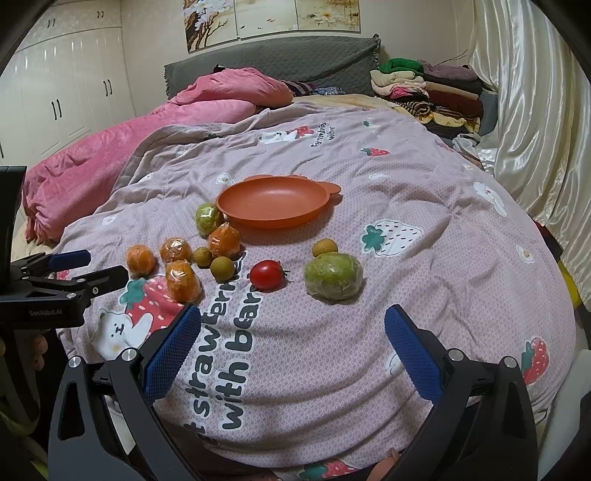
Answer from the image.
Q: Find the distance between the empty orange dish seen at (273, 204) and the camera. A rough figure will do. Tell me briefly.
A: Looks like 0.32 metres.
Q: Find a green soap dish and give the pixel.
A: I can't find the green soap dish in this picture.
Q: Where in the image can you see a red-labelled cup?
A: I can't tell, because I don't see any red-labelled cup.
